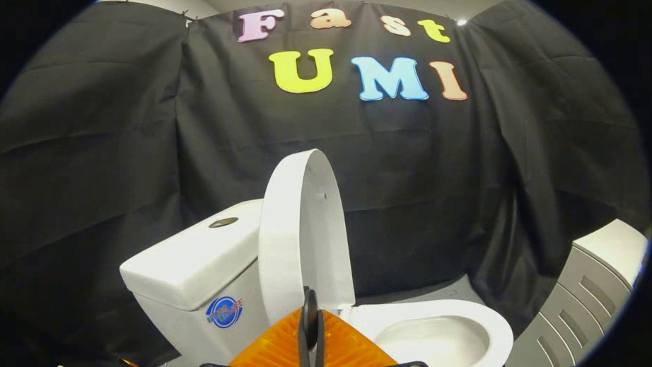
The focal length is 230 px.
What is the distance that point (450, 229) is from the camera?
1.103 meters

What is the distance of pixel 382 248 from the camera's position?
110.0 centimetres

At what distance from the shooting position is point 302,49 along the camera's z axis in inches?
40.48

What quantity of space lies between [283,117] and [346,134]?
31.2cm

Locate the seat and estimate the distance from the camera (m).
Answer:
(445,317), 0.391 m

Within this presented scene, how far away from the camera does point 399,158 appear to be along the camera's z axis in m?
1.062

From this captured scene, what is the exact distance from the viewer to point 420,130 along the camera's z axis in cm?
105.9

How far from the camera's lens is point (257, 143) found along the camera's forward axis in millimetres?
1015

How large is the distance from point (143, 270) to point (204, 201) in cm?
87.0

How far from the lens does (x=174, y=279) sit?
154mm

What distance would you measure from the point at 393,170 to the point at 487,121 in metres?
0.688

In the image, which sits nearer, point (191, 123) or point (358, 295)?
point (191, 123)

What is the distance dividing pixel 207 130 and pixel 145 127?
12.54 inches

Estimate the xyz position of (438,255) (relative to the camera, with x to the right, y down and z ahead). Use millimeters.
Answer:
(642, 448, 1115)

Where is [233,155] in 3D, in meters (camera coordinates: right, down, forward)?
(-0.429, -0.156, 0.994)

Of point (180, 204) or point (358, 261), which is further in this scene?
point (358, 261)

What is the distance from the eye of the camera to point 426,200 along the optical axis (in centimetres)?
108.4

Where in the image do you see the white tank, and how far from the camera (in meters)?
(197, 261), 0.193 meters
